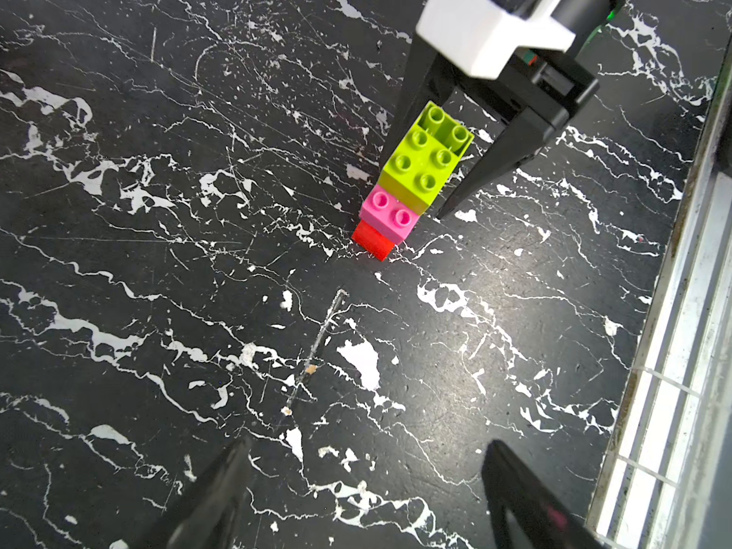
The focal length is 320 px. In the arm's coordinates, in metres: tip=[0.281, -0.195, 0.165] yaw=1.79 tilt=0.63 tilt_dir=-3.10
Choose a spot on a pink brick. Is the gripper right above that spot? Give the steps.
Pink brick: at (384, 212)
Going straight down, the gripper lands at: (343, 379)
Error right in the picture: about 0.020 m
Error up in the picture: about 0.100 m
Picture right, in the arm's axes = (cos(yaw), sin(yaw)) = (cos(1.79), sin(1.79)) = (-0.217, 0.976)
Picture up, in the arm's axes = (-sin(yaw), cos(yaw)) = (-0.976, -0.217)
Move = error right * picture right + error up * picture up = 0.020 * (-0.217, 0.976) + 0.100 * (-0.976, -0.217) = (-0.102, -0.002) m
Target = tip + move = (0.281, -0.195) + (-0.102, -0.002) = (0.179, -0.197) m
Length of the move = sqrt((-0.102)^2 + (-0.002)^2) = 0.102 m
Lined up (within 0.02 m)? 0.102 >= 0.02, so no
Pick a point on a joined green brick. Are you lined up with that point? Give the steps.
Joined green brick: at (419, 168)
Going straight down, the gripper lands at: (343, 379)
Error right in the picture: about 0.035 m
Error up in the picture: about 0.114 m
Picture right, in the arm's axes = (cos(yaw), sin(yaw)) = (cos(1.79), sin(1.79)) = (-0.217, 0.976)
Picture up, in the arm's axes = (-sin(yaw), cos(yaw)) = (-0.976, -0.217)
Move = error right * picture right + error up * picture up = 0.035 * (-0.217, 0.976) + 0.114 * (-0.976, -0.217) = (-0.119, 0.009) m
Target = tip + move = (0.281, -0.195) + (-0.119, 0.009) = (0.162, -0.186) m
Length of the move = sqrt((-0.119)^2 + 0.009^2) = 0.119 m
Lined up (within 0.02 m)? 0.119 >= 0.02, so no
